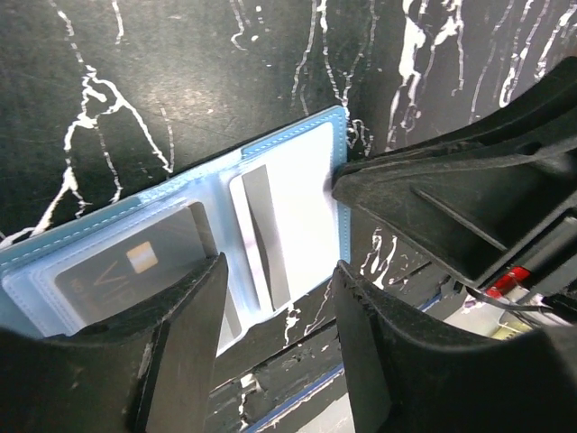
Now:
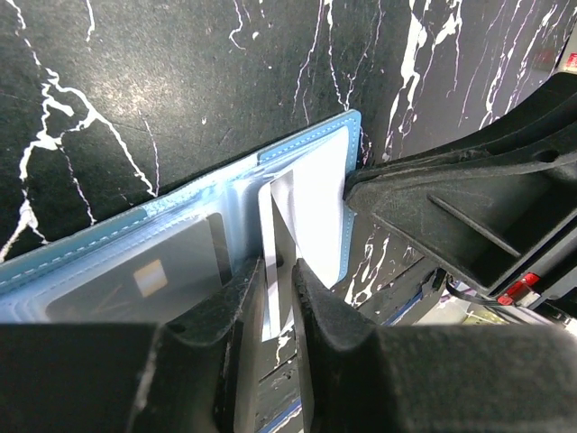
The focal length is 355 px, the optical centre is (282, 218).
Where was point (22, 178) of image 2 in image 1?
[67, 149]
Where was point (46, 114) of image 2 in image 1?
[85, 100]
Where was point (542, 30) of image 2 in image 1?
[561, 30]
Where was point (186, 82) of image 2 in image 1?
[195, 77]
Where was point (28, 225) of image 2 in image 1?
[70, 188]
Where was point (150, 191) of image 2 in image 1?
[165, 167]
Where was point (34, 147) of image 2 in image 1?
[76, 125]
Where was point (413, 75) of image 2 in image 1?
[413, 74]
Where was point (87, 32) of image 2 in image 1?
[116, 37]
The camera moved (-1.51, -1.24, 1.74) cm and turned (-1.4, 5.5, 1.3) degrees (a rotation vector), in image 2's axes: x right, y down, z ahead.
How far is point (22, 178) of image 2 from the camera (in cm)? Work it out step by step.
Same point in image 1: (67, 149)
Lens distortion: small
Without the rotation = (67, 149) rotated by (1.4, -5.5, -1.3) degrees = (14, 141)
Disparity in y = 141 − 178 = -37 px
Pixels from centre = 141 − 218 = -77 px
Depth = (focal length × move down − pixels from centre × move ahead) / disparity = (355 × (-1.24) − (-77) × 1.74) / (-37) = (-440.2 − (-133.98)) / (-37) = -306.22 / (-37) = 8.3 cm
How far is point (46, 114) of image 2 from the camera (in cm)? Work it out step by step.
Same point in image 1: (85, 100)
Lens distortion: small
Without the rotation = (85, 100) rotated by (1.4, -5.5, -1.3) degrees = (33, 88)
Disparity in y = 88 − 114 = -26 px
Pixels from centre = 88 − 218 = -130 px
Depth = (focal length × move down − pixels from centre × move ahead) / disparity = (355 × (-1.24) − (-130) × 1.74) / (-26) = (-440.2 − (-226.2)) / (-26) = -214 / (-26) = 8.2 cm
